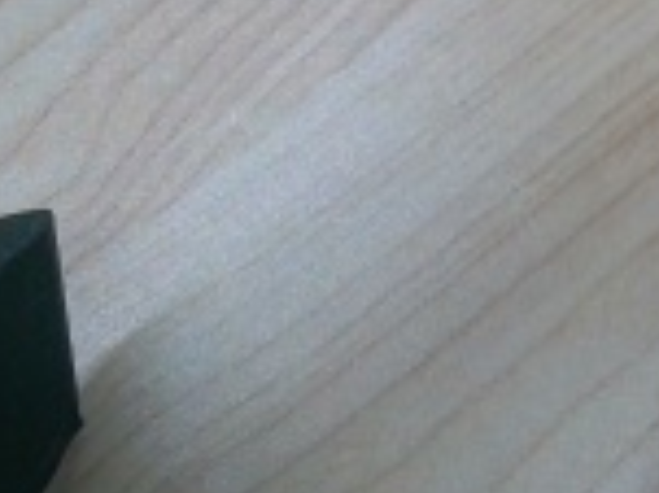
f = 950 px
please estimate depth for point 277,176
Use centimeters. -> 12.0
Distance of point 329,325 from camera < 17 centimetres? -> Yep.
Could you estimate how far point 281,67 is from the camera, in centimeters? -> 12.7
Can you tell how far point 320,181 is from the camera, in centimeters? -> 12.0
